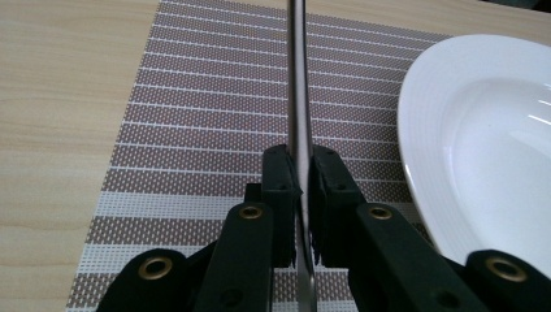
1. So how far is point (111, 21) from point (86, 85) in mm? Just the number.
53
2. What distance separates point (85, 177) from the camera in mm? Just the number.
126
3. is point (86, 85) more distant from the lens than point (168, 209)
yep
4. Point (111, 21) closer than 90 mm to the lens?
nope
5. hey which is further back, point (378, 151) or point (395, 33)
point (395, 33)
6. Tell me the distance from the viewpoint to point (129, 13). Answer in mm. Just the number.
181
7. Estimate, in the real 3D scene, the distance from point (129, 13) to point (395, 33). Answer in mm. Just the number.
197
